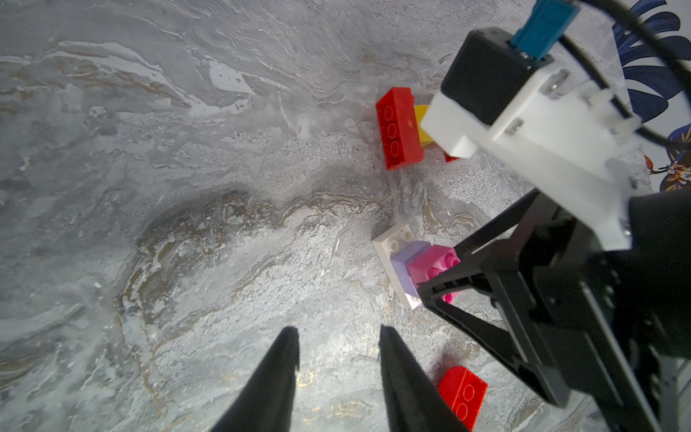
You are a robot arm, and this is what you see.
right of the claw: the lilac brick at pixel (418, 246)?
yes
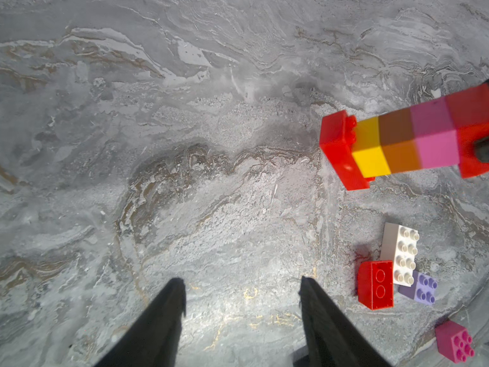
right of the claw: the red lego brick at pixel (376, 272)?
yes
